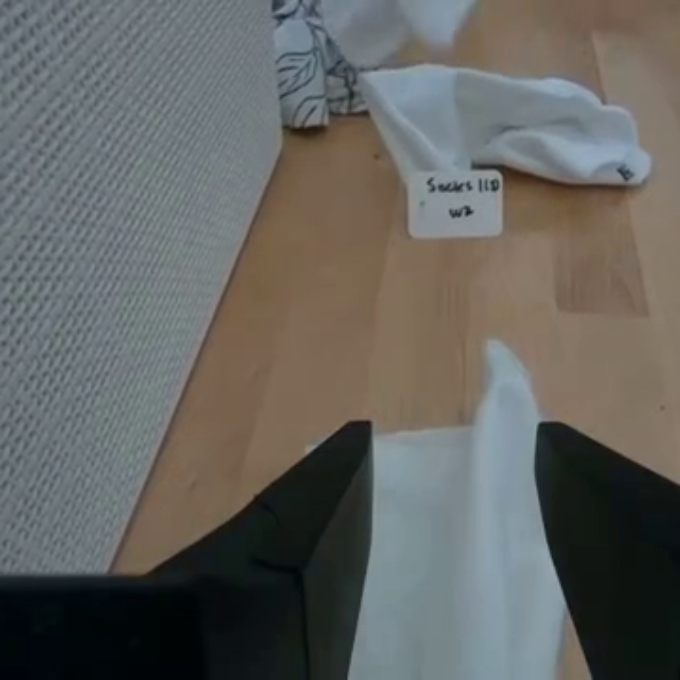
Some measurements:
narrower than 0.05 m, the paper tag? Answer yes or no.
=> Yes.
Sanity check: how long is the paper tag really? Answer in a sentence.
=> That's around 0.048 m.
Given the paper tag and the white garment, return the one closer to the camera. Tell me briefly.
=> Looks like the white garment.
